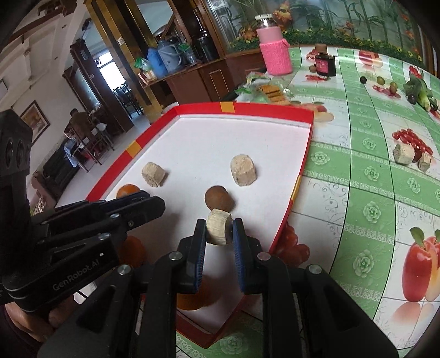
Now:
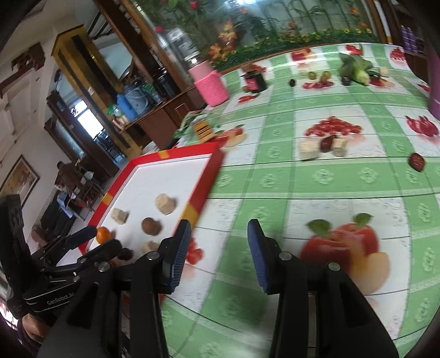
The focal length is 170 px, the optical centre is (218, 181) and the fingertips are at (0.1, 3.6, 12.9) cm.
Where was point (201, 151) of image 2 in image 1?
[286, 116]
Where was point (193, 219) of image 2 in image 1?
[294, 201]
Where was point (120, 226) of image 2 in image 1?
[154, 189]
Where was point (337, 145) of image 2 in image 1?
[425, 160]
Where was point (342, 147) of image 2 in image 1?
[428, 163]
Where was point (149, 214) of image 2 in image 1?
[211, 180]
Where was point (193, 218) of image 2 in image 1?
[294, 199]
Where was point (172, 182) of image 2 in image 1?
[243, 143]
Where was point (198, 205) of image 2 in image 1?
[299, 182]
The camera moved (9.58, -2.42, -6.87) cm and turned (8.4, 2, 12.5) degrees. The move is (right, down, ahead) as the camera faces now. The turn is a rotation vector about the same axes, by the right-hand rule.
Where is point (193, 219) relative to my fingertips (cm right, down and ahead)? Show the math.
Match in image 1: (294, 201)
Lens distortion: small
With the camera's turn undone = (294, 201) rotated by (-8.4, -2, -12.5) degrees = (294, 210)
Disparity in x = 294 - 193 = 101 px
Pixels from centre = 294 - 218 = 76 px
Depth = (focal length * move right - pixels from centre * move ahead) / disparity = (170 * 9.58 - 76 * (-6.87)) / 101 = (1628.6 - (-522.12)) / 101 = 2150.72 / 101 = 21.3 cm
Right of the camera = (x - centre x) * depth / focal length = (193 - 218) * 21.3 / 170 = -3.1 cm
Down from the camera = (y - centre y) * depth / focal length = (219 - 181) * 21.3 / 170 = 4.8 cm
From the fingertips = (right, down, depth) - fingertips = (-3.1, 4.8, 21.3) - (0.1, 3.6, 12.9) = (-3.2, 1.2, 8.4) cm
Would closing now pinch that exact spot? no
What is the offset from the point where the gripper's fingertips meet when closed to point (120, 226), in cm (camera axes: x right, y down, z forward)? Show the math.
Match in image 1: (154, 189)
Lens distortion: too large to triangulate
Estimated depth ~ 26.9 cm
Right of the camera ~ -18.2 cm
Down from the camera ~ 8.4 cm
From the fingertips = (right, down, depth) - fingertips = (-18.2, 8.4, 26.9) - (0.1, 3.6, 12.9) = (-18.3, 4.8, 14.0) cm
Would closing now pinch that exact spot? no
